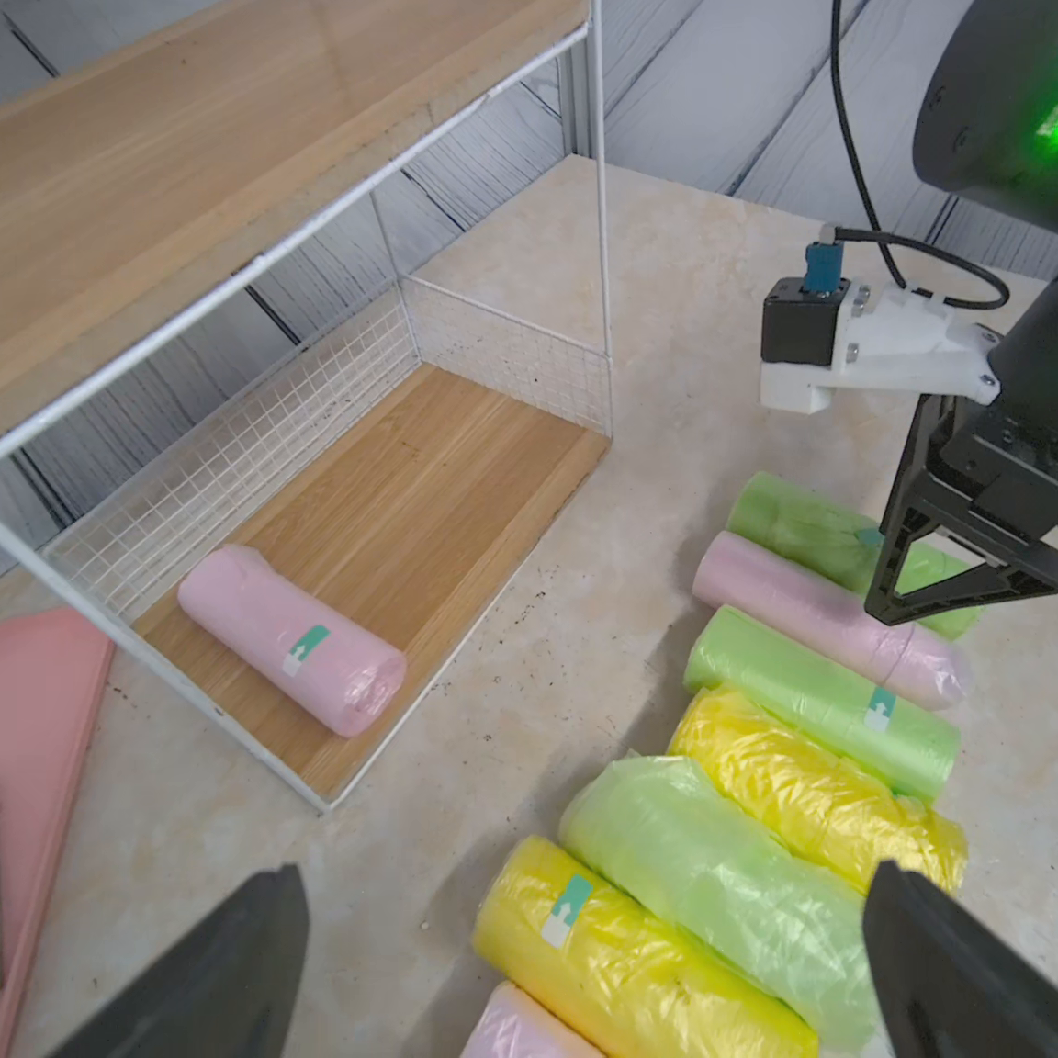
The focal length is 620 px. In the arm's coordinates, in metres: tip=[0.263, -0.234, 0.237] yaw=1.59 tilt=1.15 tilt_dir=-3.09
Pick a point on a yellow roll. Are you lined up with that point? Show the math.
Yellow roll: at (617, 949)
Spot straight below the gripper: (600, 998)
Error right in the image ≈ 0.007 m
Error up in the image ≈ 0.015 m
Image right, in the arm's axes = (cos(yaw), sin(yaw)) = (cos(1.59), sin(1.59)) = (-0.019, 1.000)
Image up, in the arm's axes = (-sin(yaw), cos(yaw)) = (-1.000, -0.019)
Move = error right × image right + error up × image up = 0.007 × (-0.019, 1.000) + 0.015 × (-1.000, -0.019) = (-0.015, 0.007) m
Goal = tip + move = (0.263, -0.234) + (-0.015, 0.007) = (0.248, -0.227) m
Length of the move = √((-0.015)² + 0.007²) = 0.017 m
Lined up (within 0.02 m)? 0.017 < 0.02, so yes
